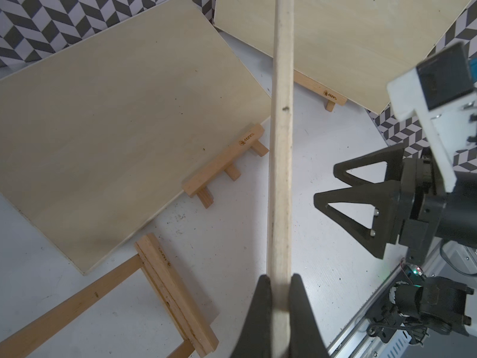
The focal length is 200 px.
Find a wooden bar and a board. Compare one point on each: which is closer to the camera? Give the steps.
Wooden bar: at (29, 338), depth: about 16.7 cm
Board: at (88, 134), depth: about 35.9 cm
Depths: 16.7 < 35.9
Closer to the camera: wooden bar
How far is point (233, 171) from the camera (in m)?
0.435
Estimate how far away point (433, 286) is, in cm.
36.8
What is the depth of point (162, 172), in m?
0.379
